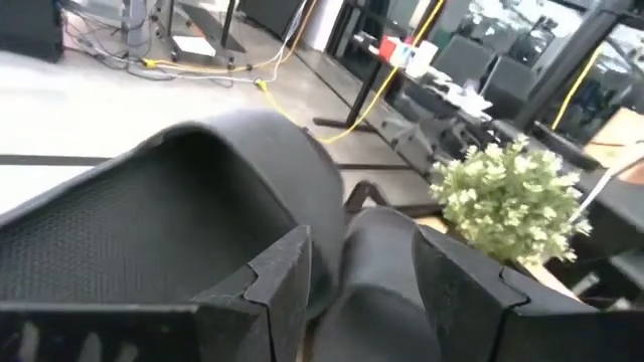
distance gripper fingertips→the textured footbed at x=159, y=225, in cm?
The textured footbed at x=159, y=225 lies roughly 9 cm from the fingertips.
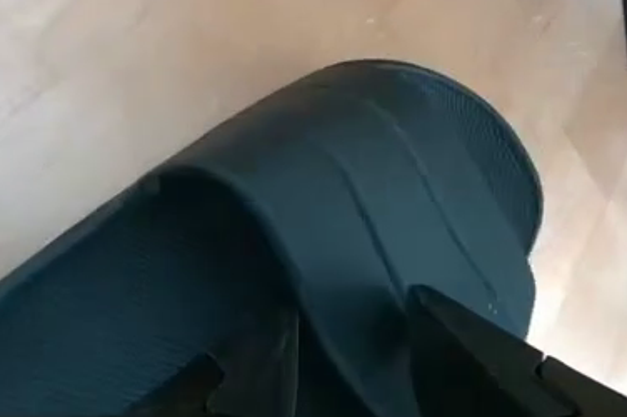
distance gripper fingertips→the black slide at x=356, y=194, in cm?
The black slide at x=356, y=194 lies roughly 3 cm from the fingertips.
